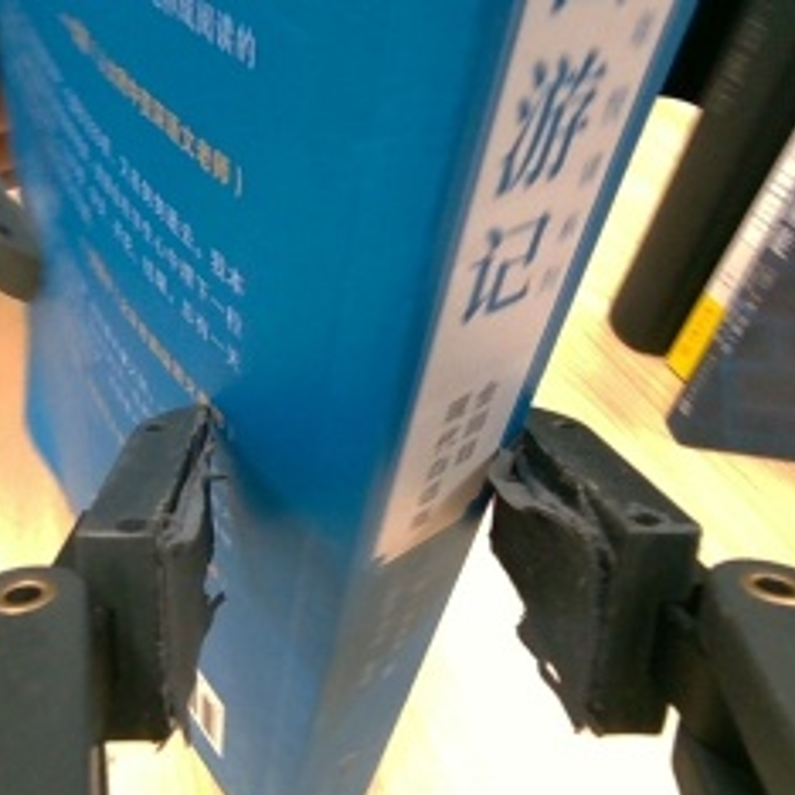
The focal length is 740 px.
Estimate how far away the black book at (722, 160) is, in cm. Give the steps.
True size ≈ 3.3 cm
Edge pixels: (689, 141), (763, 183)
Size in the image = √((763 - 689)² + (183 - 141)²) = 85 px
Distance from the camera = focal length × true size / size in the image = 740 × 3.3 / 85 = 28.7 cm
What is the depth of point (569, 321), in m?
0.355
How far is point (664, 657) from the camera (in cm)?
7.3
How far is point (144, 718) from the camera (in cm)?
7.3
